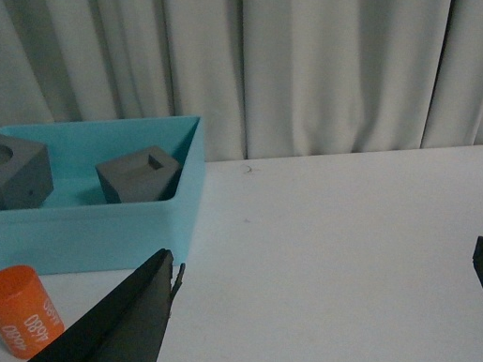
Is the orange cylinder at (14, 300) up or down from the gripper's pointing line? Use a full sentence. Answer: In the gripper's own frame, the vertical direction toward the orange cylinder at (14, 300) is down.
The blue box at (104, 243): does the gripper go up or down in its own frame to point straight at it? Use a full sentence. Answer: For pointing at the blue box at (104, 243), the required vertical shift in the gripper frame is down.
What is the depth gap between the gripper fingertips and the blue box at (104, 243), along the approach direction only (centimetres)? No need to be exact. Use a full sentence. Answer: Ignoring sideways offset, the blue box at (104, 243) is ahead of the fingertips along the tool axis by 24 centimetres.
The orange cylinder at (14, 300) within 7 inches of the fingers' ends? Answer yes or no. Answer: no
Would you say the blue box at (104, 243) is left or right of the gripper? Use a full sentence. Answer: For alignment with the blue box at (104, 243), the direction of travel is left.
